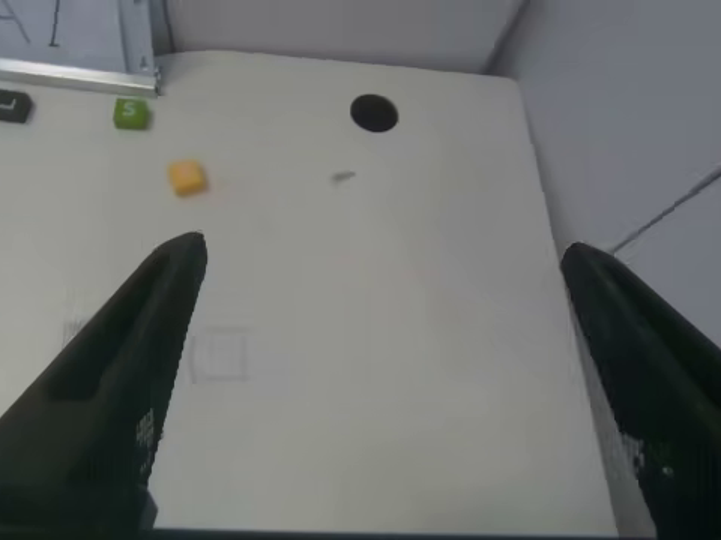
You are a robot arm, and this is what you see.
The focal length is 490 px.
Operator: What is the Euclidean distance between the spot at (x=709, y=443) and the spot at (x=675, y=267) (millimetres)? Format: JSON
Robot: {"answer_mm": 415}
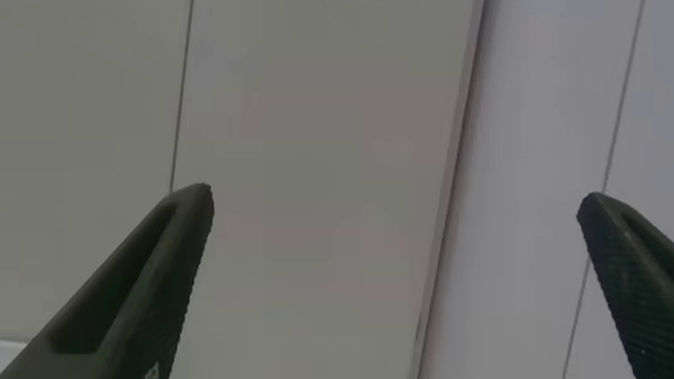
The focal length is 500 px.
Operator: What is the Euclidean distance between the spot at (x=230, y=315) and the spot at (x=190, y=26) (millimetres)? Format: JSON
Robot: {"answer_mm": 420}
